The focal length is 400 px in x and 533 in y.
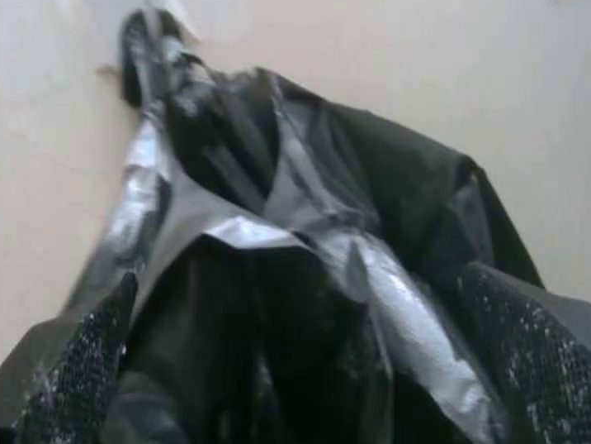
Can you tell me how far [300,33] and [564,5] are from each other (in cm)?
36.2

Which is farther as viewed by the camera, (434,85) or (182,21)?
(434,85)

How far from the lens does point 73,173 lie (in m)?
0.23

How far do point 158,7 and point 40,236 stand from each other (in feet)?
0.45

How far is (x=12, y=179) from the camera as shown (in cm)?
21.8

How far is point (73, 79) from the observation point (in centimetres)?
23.7

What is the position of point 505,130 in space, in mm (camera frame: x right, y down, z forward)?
(222, -72, 446)

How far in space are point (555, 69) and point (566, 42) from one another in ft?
0.11

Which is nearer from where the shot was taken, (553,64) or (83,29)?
(83,29)

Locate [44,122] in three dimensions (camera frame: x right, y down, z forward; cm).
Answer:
(-14.8, -4.4, 22.8)

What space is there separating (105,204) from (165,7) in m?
0.11

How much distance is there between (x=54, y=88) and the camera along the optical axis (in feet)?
0.76

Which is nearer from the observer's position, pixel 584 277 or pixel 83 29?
pixel 83 29

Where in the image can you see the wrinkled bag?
[334, 274]

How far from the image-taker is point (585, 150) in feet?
1.71

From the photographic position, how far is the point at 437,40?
15.77 inches

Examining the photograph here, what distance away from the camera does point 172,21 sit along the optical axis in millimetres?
262

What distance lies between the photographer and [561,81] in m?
0.50
